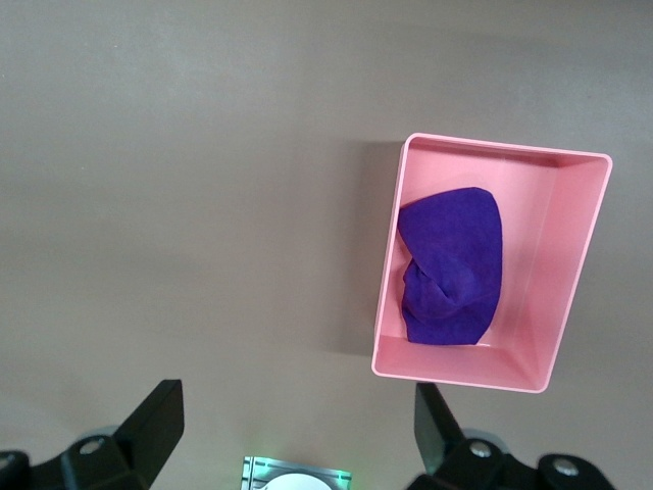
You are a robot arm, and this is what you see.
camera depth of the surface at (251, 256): 0.606 metres
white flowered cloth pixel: not in the image
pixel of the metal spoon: not in this picture
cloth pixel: (455, 265)
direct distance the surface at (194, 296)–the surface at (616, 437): 0.743 metres
